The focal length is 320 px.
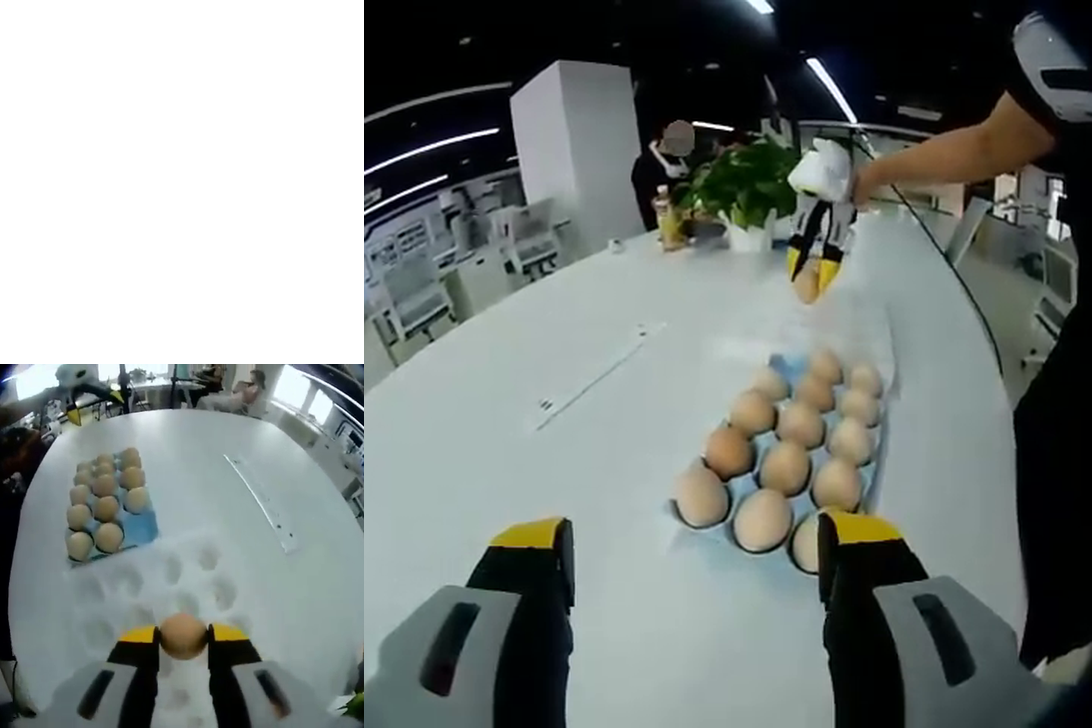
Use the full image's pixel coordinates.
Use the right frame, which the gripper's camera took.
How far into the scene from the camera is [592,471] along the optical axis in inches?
11.20

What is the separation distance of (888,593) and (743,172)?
32.06 inches

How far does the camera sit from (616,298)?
2.154 ft

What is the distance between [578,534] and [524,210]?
8.781 ft

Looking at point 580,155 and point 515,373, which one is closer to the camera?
point 515,373

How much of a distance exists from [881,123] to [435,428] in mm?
6714

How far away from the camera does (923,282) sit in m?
0.667

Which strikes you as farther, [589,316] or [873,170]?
[589,316]

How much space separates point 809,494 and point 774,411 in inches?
3.50

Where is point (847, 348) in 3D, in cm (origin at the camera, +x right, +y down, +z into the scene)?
(15.5, -2.1, 39.9)

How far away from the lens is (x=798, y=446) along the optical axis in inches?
9.78

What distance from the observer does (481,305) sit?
1.819m

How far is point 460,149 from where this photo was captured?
9.577ft

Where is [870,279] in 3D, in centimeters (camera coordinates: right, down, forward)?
(33.3, -19.1, 67.2)

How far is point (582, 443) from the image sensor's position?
0.316 metres

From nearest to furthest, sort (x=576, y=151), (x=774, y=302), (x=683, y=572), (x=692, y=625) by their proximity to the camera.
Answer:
(x=692, y=625), (x=683, y=572), (x=774, y=302), (x=576, y=151)

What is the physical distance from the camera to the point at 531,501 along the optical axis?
250 millimetres
